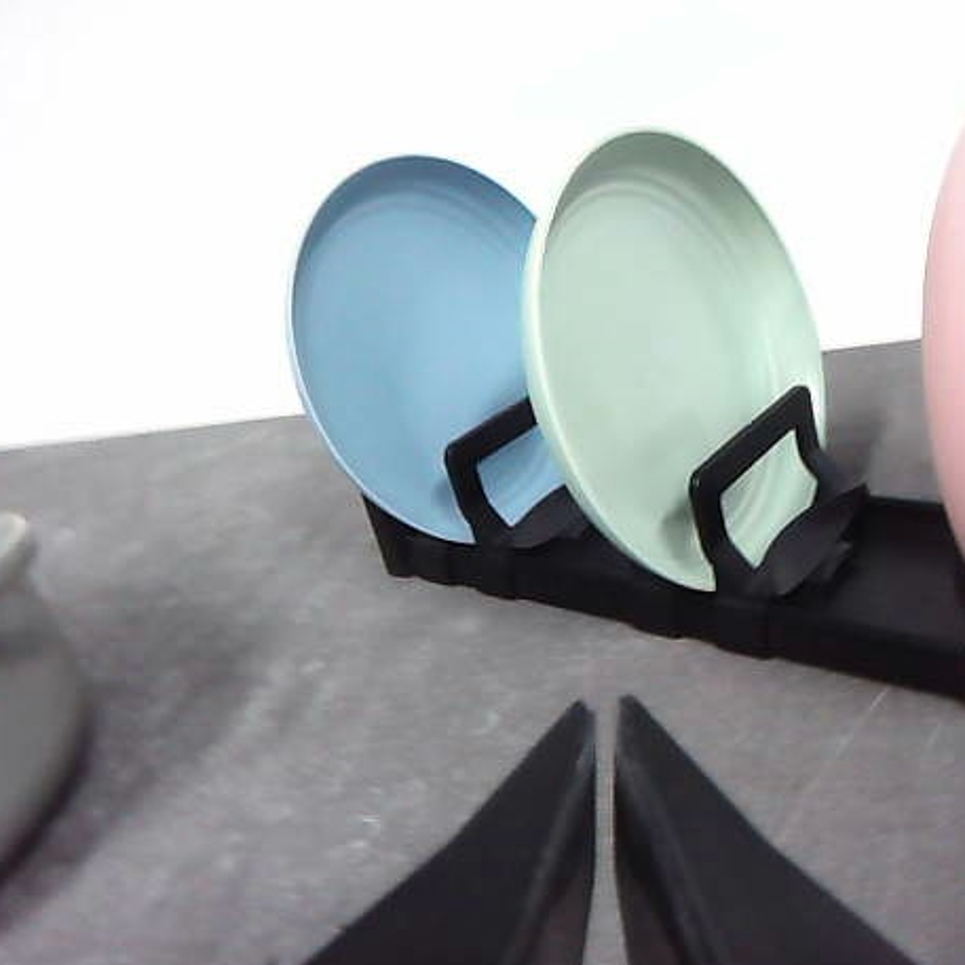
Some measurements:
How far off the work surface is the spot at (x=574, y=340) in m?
About 0.133 metres
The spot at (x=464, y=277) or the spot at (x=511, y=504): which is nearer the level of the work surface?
The spot at (x=511, y=504)
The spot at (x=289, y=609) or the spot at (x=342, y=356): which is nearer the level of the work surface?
The spot at (x=289, y=609)
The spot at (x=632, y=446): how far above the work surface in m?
About 0.081 metres
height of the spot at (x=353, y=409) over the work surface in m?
About 0.103 metres
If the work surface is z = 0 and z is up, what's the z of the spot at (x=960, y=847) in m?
About 0.000 metres
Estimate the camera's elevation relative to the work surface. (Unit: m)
About 0.236 metres
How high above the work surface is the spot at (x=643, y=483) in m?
About 0.065 metres
